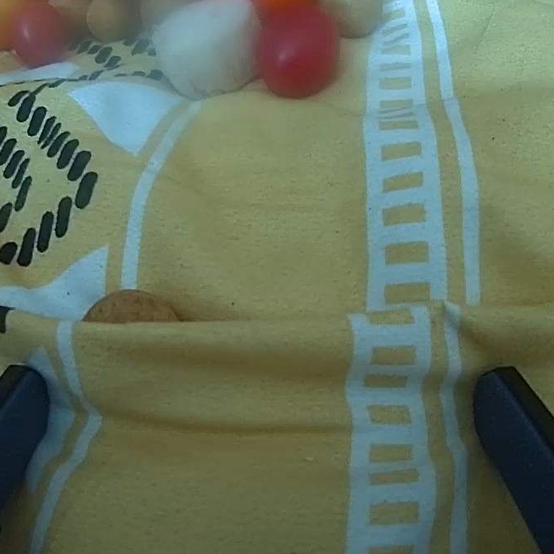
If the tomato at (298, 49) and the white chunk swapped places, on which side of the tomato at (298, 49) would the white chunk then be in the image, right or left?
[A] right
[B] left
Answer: [A]
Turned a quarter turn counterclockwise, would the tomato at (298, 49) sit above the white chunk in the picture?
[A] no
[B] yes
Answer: [B]
